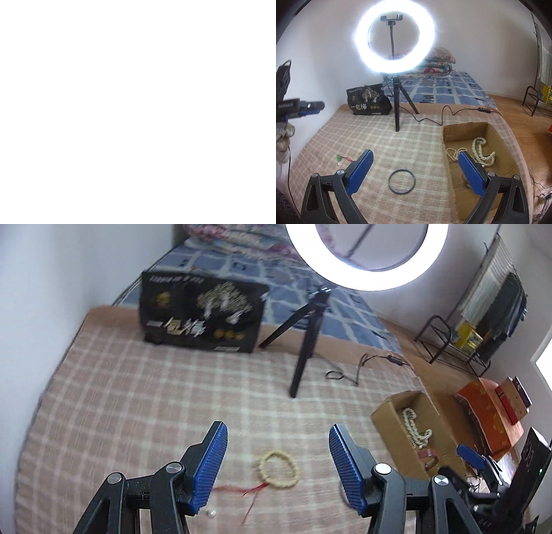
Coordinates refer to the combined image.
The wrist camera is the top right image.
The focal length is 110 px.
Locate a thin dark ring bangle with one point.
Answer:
(401, 181)

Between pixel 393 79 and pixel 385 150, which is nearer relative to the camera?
pixel 385 150

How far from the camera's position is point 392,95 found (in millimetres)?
708

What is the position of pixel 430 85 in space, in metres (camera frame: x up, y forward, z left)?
(0.277, 0.829, -0.129)

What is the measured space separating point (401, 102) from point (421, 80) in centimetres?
46.2

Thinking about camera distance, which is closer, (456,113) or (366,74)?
(456,113)

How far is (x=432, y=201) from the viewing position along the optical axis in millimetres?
183

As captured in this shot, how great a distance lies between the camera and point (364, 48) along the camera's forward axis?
0.901ft

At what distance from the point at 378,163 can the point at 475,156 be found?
0.281 metres

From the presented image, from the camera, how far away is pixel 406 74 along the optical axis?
3.464 feet

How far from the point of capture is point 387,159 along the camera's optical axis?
0.292 metres

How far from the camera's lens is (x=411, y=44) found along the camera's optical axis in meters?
1.202

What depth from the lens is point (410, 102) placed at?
43.7cm

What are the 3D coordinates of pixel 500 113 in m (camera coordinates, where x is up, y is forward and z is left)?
(0.034, 0.421, -0.449)

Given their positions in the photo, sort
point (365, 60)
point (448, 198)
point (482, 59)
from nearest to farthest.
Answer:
1. point (448, 198)
2. point (365, 60)
3. point (482, 59)

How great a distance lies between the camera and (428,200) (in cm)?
18.6

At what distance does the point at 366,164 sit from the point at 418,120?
0.356 m

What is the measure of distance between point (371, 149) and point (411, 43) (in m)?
1.449
